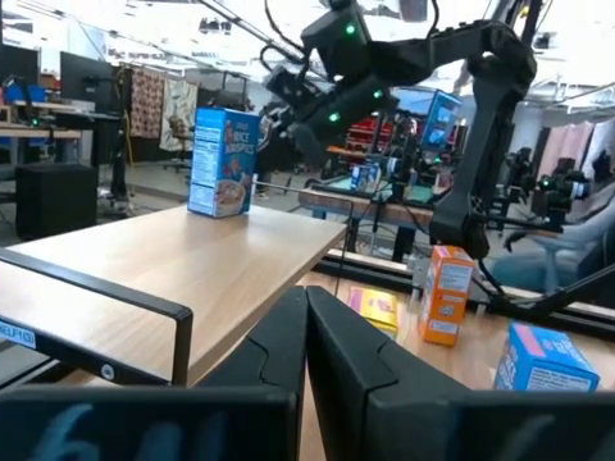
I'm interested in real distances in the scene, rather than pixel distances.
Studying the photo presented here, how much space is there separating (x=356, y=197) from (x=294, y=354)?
6.071 feet

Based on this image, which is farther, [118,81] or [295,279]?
[118,81]

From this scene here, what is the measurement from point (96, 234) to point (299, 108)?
0.276m

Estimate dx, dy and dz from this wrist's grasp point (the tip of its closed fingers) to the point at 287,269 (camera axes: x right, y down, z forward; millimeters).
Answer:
(-18, 12, 232)

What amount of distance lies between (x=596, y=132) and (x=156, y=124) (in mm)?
4492

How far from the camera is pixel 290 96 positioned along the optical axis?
0.492m

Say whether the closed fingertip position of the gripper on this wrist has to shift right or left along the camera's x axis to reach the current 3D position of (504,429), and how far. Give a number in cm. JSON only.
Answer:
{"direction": "right", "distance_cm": 1.7}

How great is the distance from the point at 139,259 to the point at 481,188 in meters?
0.570

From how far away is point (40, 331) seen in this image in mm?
191

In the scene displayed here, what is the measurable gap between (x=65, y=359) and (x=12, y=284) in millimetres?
79

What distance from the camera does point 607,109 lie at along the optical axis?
4276mm

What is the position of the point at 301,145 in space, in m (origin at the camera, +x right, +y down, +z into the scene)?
(-0.008, -0.097, 0.475)

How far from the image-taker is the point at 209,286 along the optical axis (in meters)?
0.281

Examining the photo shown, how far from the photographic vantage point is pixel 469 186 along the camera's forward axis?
2.253 feet

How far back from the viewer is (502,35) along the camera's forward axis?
0.619m

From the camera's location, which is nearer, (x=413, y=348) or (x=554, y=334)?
(x=554, y=334)

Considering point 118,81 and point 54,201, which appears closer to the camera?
point 54,201

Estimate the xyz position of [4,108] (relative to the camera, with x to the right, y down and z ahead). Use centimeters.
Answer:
(-232.2, -94.1, 297.7)

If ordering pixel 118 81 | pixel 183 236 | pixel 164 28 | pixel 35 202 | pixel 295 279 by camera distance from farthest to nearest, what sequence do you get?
1. pixel 164 28
2. pixel 118 81
3. pixel 35 202
4. pixel 183 236
5. pixel 295 279

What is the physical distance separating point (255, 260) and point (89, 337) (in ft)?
0.563

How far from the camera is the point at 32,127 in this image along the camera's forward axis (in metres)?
3.124

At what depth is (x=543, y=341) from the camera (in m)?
0.342

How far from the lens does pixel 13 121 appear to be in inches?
121.85

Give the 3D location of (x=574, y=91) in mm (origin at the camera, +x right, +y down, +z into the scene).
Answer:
(2624, -1372, 4317)

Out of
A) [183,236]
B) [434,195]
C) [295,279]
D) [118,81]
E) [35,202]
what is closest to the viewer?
[295,279]

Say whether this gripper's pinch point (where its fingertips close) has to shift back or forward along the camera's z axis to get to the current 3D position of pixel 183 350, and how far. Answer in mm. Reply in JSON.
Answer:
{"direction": "forward", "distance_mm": 64}

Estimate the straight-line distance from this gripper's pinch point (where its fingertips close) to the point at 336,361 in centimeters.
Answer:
3.5
